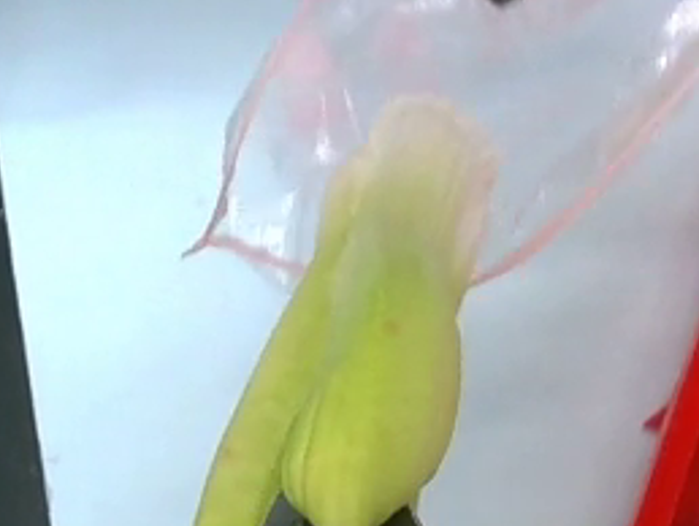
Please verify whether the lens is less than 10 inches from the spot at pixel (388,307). Yes
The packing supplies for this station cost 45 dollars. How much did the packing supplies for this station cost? They cost 45 dollars.
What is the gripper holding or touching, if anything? It seems to be holding a pale green vegetable with a whitish end.
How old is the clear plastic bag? Can't tell from the photo.
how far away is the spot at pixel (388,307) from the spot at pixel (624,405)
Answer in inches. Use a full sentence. As the crow flies, the spot at pixel (624,405) to the spot at pixel (388,307) is 16.1 inches.
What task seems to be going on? Probably bagging or unbagging a vegetable.
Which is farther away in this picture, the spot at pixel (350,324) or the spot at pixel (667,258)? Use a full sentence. Of the spot at pixel (350,324) and the spot at pixel (667,258), the more remote from the camera is the spot at pixel (667,258).
